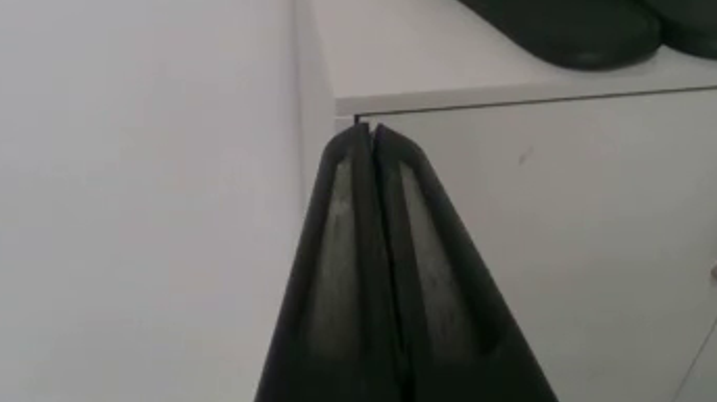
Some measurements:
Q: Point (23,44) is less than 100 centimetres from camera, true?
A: Yep.
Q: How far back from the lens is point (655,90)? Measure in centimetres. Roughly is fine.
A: 35
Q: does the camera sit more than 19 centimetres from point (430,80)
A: Yep.
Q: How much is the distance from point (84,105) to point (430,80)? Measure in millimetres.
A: 429
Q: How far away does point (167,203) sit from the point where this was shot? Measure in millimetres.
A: 724
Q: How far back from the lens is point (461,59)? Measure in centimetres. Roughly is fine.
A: 35
